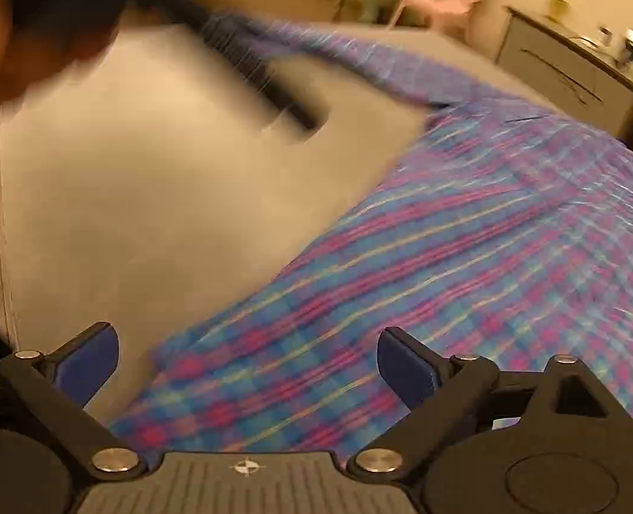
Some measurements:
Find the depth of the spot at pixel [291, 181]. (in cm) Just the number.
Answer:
26.9
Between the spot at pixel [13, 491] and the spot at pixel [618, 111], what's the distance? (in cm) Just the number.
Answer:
171.0
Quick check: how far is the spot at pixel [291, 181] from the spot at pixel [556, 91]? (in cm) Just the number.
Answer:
158.6
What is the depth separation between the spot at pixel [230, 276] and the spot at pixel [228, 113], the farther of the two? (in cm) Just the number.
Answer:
10.1
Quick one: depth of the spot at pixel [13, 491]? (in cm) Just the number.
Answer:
4.4
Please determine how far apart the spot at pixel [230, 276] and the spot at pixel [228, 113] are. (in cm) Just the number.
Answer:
15.5
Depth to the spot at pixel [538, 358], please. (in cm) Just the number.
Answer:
21.2
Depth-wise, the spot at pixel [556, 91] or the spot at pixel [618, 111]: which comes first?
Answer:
spot at pixel [618, 111]
